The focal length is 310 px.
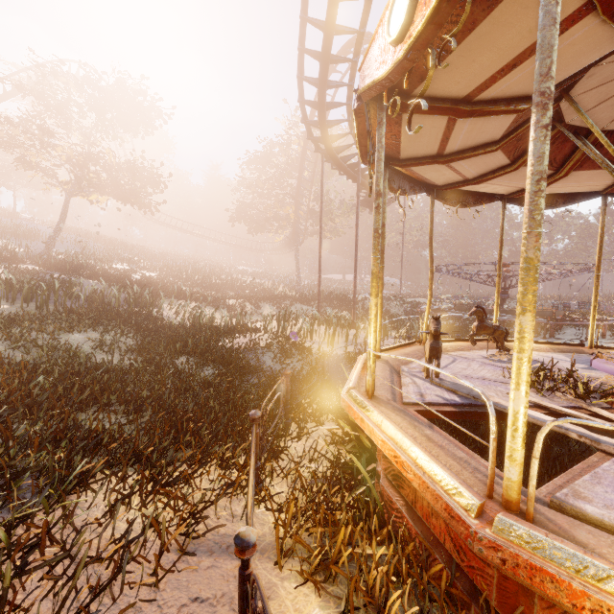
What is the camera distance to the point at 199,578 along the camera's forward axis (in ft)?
8.60

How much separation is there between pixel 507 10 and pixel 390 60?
2.80 ft

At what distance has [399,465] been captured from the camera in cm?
246

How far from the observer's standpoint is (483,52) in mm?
2680

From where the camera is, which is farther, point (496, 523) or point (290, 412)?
point (290, 412)

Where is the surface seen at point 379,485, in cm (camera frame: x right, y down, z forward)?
(91, 225, 386)

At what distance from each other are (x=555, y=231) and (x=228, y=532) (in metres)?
92.3

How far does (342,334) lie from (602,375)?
9659 mm

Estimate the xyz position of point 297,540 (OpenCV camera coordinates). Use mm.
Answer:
(-89, 2278, 2994)

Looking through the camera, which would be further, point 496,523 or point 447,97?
point 447,97

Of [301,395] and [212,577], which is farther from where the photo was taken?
[301,395]

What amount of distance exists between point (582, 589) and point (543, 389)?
3.53 m

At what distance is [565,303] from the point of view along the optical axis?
17.5 meters

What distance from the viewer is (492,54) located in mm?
2693

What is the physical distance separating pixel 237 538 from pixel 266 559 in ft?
4.34

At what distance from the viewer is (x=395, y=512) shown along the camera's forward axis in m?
3.35

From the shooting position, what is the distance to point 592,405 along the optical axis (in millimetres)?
3822

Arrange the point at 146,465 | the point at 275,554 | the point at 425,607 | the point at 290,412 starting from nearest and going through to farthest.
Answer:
1. the point at 425,607
2. the point at 275,554
3. the point at 146,465
4. the point at 290,412

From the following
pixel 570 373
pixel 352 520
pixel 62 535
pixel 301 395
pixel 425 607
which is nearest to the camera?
pixel 425 607

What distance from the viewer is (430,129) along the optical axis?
4.03 meters

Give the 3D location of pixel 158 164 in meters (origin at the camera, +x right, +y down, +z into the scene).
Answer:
(-37.63, -36.17, 77.94)

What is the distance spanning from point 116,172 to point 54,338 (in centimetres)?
1999

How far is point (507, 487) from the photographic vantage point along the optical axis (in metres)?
1.86
